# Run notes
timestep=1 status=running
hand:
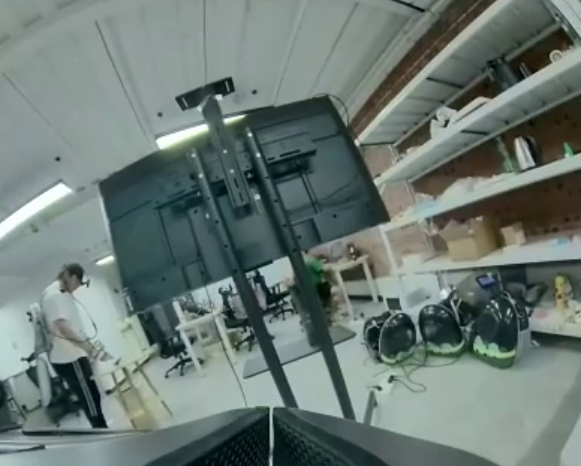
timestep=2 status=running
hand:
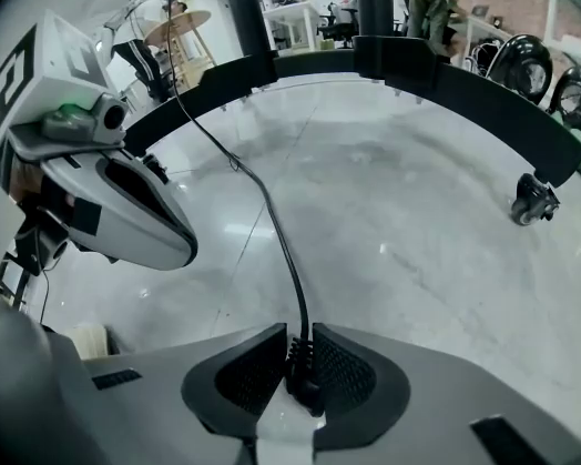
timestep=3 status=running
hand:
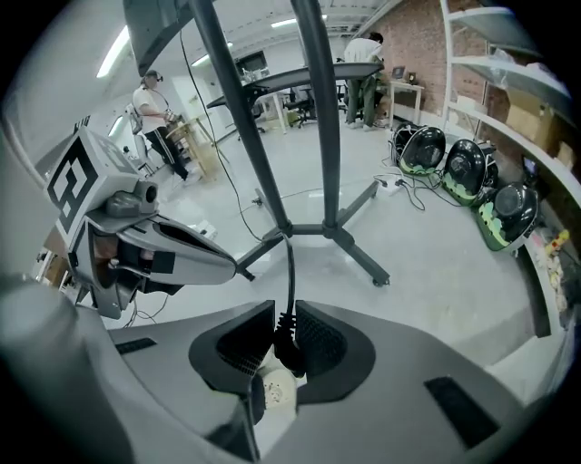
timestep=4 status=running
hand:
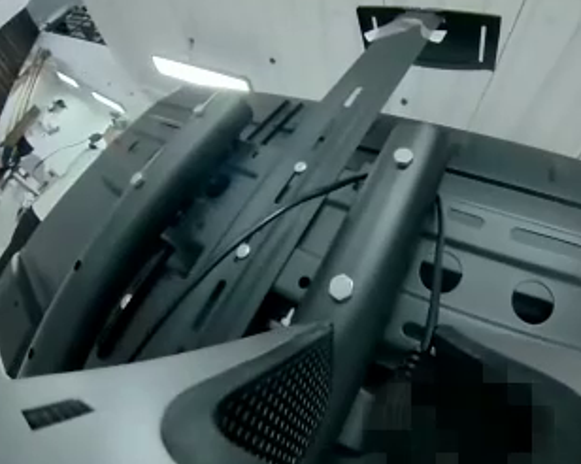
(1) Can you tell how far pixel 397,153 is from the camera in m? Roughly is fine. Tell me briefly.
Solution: I'd estimate 0.17 m.
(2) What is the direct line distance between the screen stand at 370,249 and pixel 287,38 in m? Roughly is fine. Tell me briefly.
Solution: My estimate is 2.29 m.
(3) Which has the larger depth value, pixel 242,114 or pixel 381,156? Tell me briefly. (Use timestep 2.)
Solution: That would be pixel 242,114.
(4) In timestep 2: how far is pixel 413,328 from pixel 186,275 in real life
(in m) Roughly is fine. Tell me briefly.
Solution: roughly 0.20 m
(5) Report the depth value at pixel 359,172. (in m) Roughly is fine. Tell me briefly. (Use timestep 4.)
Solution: It's 0.25 m away.
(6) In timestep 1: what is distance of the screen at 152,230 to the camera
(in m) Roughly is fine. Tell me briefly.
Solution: I'd estimate 0.89 m.
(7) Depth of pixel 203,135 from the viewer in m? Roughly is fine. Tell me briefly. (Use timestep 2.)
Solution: The camera is 0.38 m from pixel 203,135.
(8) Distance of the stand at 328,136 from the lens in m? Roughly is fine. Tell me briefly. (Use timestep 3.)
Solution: Somewhere near 0.27 m.
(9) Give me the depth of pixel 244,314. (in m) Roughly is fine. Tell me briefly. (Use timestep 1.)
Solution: 3.29 m.
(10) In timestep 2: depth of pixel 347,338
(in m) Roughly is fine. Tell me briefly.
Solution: Looks like 0.08 m.
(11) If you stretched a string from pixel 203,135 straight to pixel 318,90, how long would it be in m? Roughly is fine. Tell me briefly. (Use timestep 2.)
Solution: I get 0.37 m.
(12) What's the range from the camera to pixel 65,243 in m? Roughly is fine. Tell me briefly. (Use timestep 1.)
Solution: Pixel 65,243 sits about 3.00 m away.
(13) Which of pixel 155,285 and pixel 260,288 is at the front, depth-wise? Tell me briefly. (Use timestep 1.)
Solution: Pixel 155,285, by the look of it.
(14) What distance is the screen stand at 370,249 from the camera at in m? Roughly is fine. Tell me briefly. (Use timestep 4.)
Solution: Roughly 0.16 m.
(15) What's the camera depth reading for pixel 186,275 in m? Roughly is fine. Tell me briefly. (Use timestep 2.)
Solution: Estimated at 0.15 m.
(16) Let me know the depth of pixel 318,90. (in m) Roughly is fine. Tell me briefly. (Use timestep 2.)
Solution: 0.43 m or so.
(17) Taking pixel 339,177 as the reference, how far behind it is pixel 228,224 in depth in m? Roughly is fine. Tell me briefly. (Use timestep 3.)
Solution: About 0.53 m.
